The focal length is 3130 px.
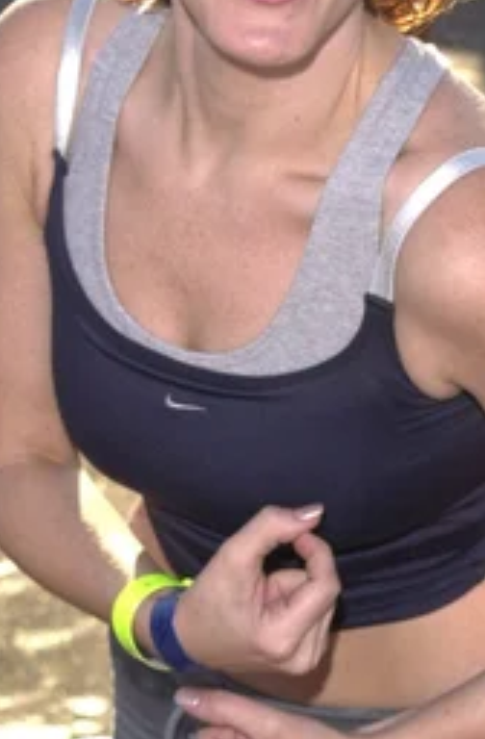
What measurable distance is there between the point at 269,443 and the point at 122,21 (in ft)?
1.70

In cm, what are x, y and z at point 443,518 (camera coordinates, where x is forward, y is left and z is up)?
(286, -18, -14)

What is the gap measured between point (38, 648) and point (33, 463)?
282cm

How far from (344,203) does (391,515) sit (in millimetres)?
286

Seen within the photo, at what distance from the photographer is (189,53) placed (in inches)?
114

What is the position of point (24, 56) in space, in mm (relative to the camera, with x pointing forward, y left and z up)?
(2991, 208, 299)

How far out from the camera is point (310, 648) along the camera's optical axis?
8.52 feet

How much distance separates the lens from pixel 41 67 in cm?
298

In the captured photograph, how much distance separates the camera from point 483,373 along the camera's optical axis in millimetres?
2638

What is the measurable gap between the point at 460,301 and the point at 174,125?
443mm

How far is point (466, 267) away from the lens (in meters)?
2.59

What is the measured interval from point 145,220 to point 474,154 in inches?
14.7

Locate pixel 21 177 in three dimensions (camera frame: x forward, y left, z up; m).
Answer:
(2.97, 0.21, 0.18)

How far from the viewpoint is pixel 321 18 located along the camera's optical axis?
266 centimetres

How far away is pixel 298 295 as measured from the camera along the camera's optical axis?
2706mm

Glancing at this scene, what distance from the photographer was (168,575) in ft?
9.54

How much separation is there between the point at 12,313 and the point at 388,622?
0.46 m

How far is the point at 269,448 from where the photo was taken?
2.72 metres
